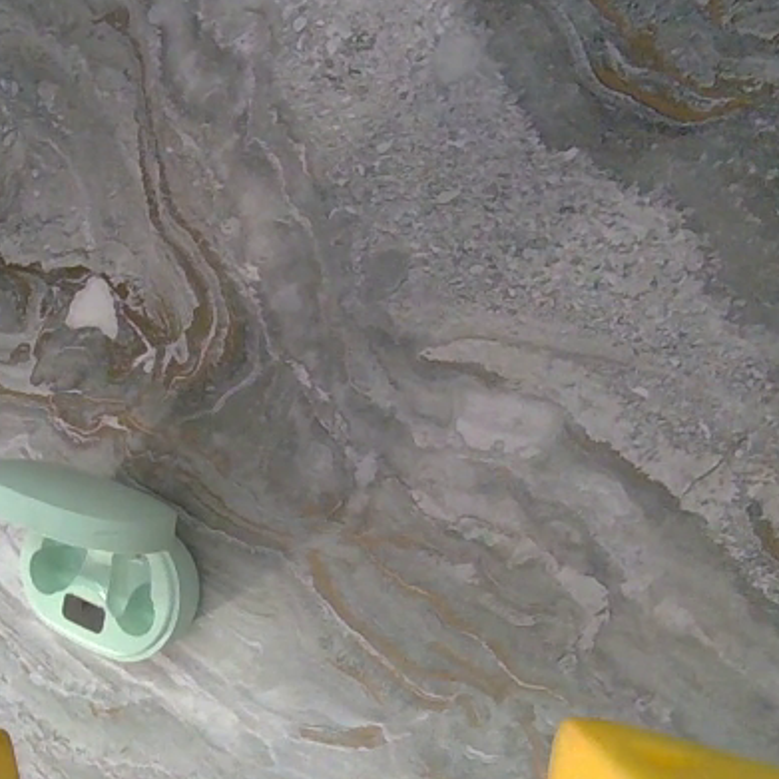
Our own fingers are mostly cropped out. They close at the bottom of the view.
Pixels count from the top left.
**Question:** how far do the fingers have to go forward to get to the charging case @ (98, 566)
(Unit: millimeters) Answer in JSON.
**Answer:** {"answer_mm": 122}

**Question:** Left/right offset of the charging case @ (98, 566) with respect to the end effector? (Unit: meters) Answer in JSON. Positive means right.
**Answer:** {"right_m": -0.052}

